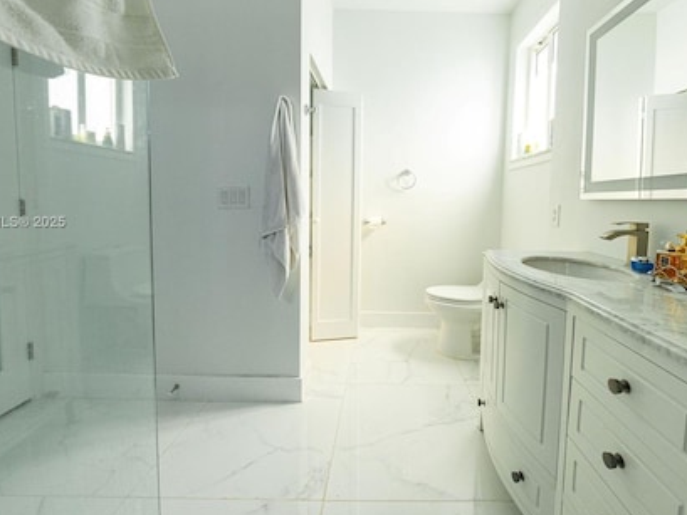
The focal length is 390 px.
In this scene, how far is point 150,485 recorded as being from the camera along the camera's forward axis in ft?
4.56

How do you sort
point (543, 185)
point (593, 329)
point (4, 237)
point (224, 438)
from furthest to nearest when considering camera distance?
1. point (543, 185)
2. point (224, 438)
3. point (4, 237)
4. point (593, 329)

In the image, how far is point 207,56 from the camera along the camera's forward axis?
77.3 inches

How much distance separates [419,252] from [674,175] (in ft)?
6.66

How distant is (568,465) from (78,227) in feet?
4.93

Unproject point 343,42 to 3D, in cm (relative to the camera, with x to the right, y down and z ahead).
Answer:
(2, -169, 295)

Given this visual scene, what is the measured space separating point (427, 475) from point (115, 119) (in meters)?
1.65

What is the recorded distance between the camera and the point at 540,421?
1116 millimetres

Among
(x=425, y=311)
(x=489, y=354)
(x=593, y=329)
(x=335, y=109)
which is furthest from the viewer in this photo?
(x=425, y=311)

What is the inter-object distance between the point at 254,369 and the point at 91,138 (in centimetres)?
135

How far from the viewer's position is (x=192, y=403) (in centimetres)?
221

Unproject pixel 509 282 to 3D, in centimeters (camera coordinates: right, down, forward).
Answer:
(56, 8, 127)

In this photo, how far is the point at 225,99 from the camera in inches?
78.5

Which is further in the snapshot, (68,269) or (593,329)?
(68,269)

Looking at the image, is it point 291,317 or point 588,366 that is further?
point 291,317

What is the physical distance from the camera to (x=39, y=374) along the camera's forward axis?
4.28 feet

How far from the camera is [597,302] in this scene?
0.86 meters

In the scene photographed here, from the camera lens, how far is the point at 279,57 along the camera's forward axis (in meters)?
1.94

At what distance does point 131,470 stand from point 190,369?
85cm

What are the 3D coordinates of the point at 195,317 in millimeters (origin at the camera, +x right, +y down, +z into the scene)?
(-735, 294, 2177)

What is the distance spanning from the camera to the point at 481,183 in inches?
118

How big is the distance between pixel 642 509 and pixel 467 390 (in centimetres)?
153

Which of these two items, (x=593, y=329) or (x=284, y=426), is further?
(x=284, y=426)
